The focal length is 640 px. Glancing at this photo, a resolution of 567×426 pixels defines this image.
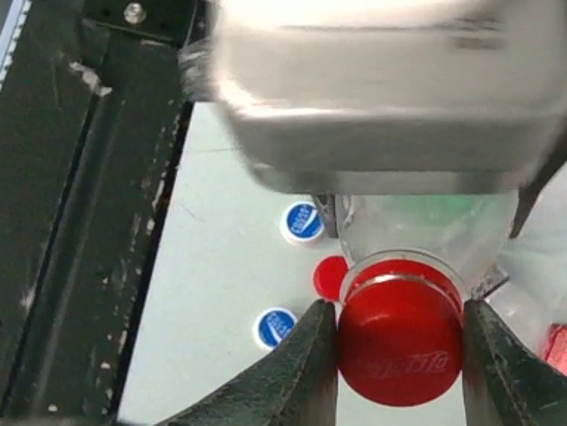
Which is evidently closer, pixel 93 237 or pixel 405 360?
pixel 405 360

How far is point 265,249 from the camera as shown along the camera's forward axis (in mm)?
454

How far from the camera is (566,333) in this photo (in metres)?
0.401

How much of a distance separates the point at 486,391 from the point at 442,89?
0.055 m

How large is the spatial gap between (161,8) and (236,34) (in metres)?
0.444

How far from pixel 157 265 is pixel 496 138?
15.58 inches

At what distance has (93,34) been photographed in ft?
1.592

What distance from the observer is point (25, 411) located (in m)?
0.422

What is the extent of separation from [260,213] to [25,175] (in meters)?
0.154

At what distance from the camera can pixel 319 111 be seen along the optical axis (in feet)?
0.229

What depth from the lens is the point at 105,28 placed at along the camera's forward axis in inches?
19.14

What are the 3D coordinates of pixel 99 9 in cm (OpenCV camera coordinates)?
(-12.7, -14.4, 48.8)

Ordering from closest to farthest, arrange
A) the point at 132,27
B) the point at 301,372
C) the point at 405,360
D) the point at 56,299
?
the point at 301,372 → the point at 405,360 → the point at 56,299 → the point at 132,27

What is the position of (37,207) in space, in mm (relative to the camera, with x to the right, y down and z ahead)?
(-157, -3, 452)

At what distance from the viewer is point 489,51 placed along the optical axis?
0.219 ft

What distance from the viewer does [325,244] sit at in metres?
0.455

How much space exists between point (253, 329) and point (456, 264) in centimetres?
27.5

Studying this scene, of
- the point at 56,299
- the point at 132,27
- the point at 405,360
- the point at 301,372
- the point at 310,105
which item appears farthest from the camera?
the point at 132,27

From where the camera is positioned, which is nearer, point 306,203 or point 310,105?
point 310,105

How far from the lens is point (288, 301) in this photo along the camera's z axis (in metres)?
0.445

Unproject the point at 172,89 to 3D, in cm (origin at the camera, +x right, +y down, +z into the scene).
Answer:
(-7.6, -8.8, 48.0)

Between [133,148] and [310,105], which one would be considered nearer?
[310,105]

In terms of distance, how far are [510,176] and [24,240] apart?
414mm
